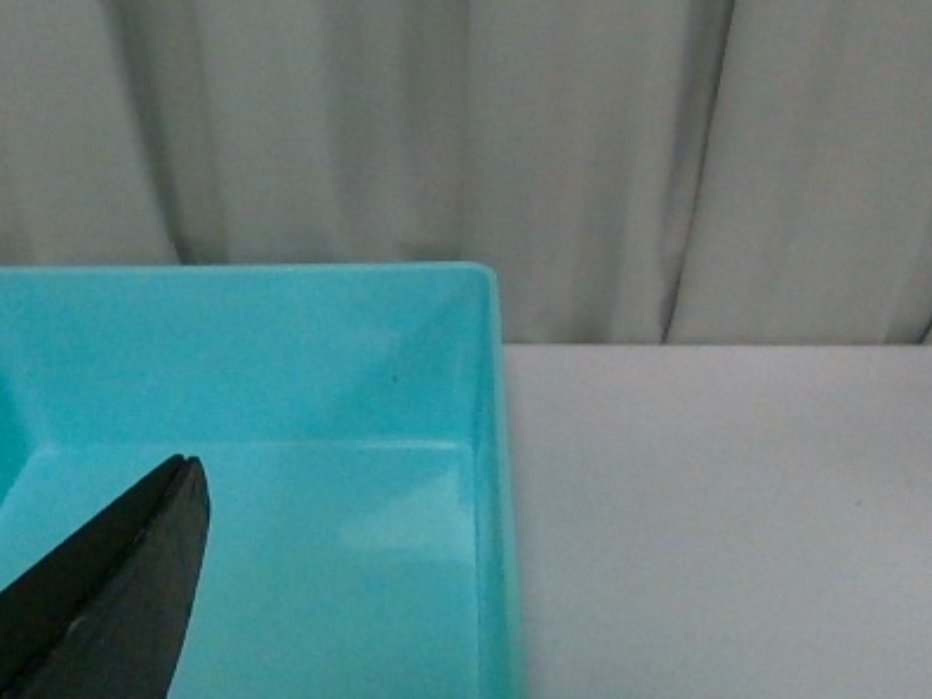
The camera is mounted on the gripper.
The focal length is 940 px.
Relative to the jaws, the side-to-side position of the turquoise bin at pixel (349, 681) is 6.1 centimetres left.
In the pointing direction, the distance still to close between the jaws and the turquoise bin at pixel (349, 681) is 15.3 centimetres.
